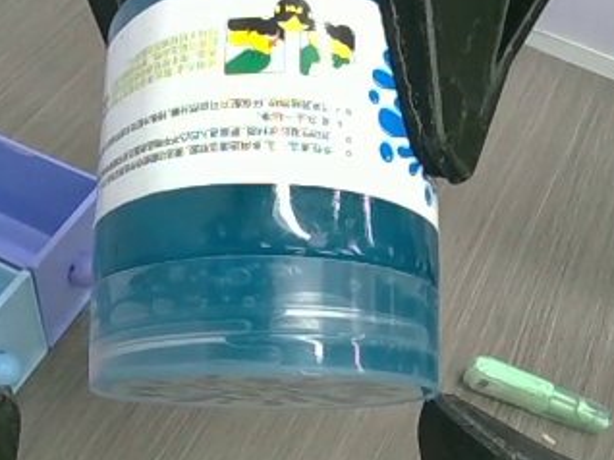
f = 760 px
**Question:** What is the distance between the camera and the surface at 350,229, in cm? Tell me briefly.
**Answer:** From the viewpoint of this photo, the surface at 350,229 is 12.0 cm away.

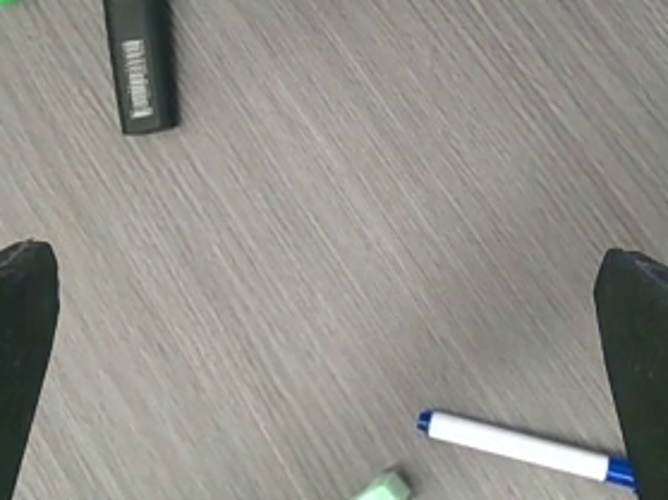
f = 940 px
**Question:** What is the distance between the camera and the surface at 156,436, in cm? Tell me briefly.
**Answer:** From the viewpoint of this photo, the surface at 156,436 is 39.9 cm away.

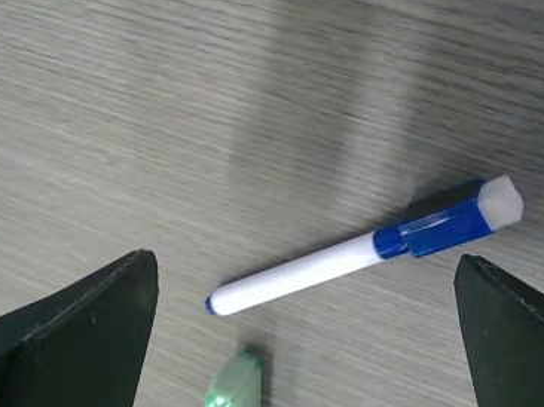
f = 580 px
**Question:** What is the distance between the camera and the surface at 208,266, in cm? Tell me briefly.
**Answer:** From the viewpoint of this photo, the surface at 208,266 is 20.7 cm away.

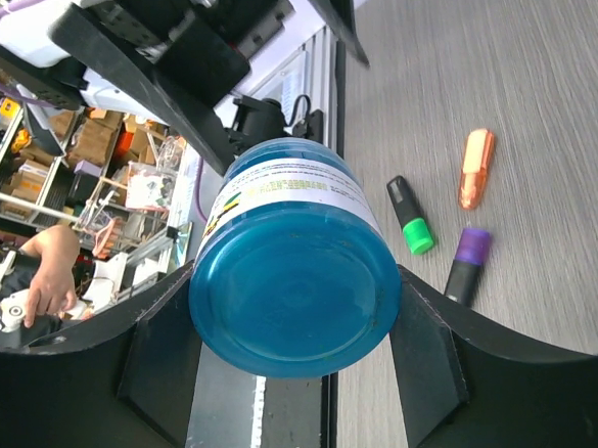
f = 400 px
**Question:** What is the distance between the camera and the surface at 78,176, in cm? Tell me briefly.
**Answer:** From the viewpoint of this photo, the surface at 78,176 is 375.2 cm away.

